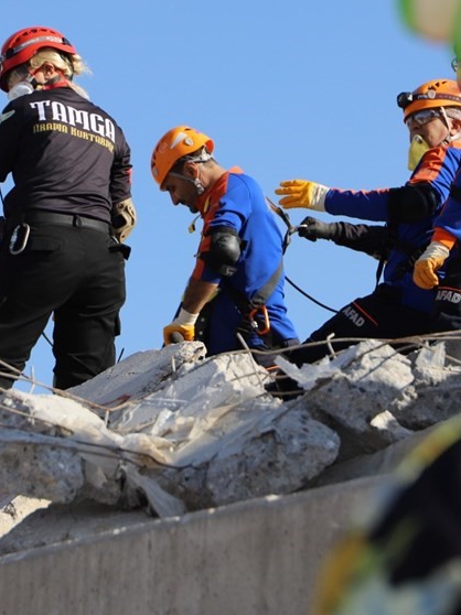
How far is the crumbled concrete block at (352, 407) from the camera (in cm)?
785.2
